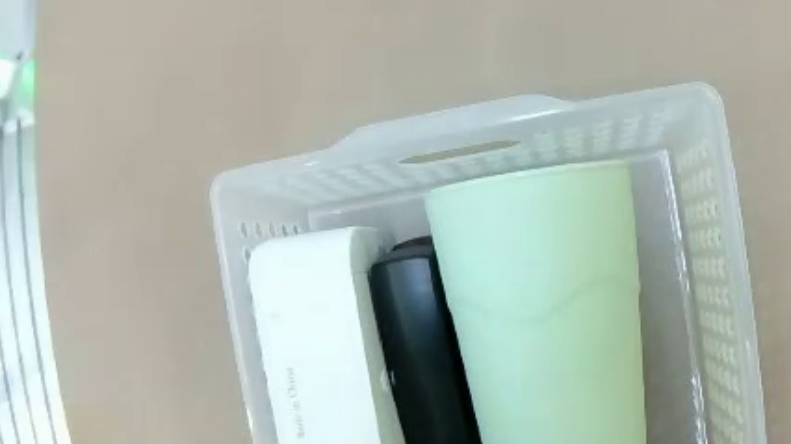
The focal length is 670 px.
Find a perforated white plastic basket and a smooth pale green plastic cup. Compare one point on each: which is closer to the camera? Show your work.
Perforated white plastic basket: pixel (372, 179), depth ≈ 28.7 cm
Smooth pale green plastic cup: pixel (537, 253), depth ≈ 23.0 cm
Comparison: 23.0 < 28.7
Closer to the camera: smooth pale green plastic cup
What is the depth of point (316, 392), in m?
0.250
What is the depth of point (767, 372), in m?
0.302
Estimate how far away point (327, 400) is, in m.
0.250
